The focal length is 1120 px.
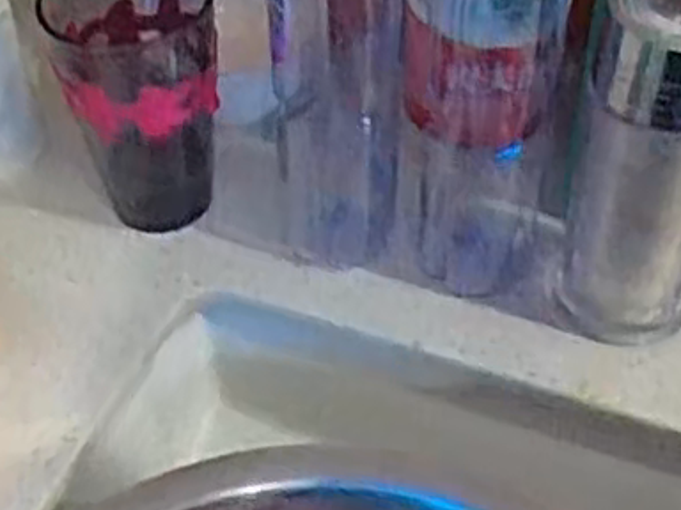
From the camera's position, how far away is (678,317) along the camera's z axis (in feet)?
1.823

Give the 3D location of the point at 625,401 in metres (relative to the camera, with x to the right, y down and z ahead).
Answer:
(0.138, 0.070, 0.543)

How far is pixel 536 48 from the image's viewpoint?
1.790ft

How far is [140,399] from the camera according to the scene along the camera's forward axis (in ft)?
1.990

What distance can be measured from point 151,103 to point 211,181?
0.327 ft

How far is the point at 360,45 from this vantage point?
21.40 inches

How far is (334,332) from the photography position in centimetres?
58.9

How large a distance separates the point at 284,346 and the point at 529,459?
143 millimetres

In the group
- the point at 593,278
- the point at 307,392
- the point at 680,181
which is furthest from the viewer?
the point at 307,392

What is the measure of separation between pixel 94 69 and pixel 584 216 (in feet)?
0.805

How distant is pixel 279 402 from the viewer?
0.634 meters

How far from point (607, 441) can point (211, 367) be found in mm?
217

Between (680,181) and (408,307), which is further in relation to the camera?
(408,307)

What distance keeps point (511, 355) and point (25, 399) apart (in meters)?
0.242

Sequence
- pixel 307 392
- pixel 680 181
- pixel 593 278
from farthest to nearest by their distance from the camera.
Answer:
pixel 307 392, pixel 593 278, pixel 680 181

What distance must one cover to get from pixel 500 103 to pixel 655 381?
162mm

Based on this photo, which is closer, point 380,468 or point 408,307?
point 380,468

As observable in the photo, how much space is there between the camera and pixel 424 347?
572 mm

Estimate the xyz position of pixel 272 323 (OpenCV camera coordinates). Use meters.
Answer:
(-0.036, 0.036, 0.600)

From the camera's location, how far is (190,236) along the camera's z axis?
621mm

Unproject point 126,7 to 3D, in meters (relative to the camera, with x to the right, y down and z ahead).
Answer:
(-0.114, -0.132, 0.590)

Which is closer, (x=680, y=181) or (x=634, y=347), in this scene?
(x=680, y=181)

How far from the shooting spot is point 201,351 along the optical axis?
2.045 feet
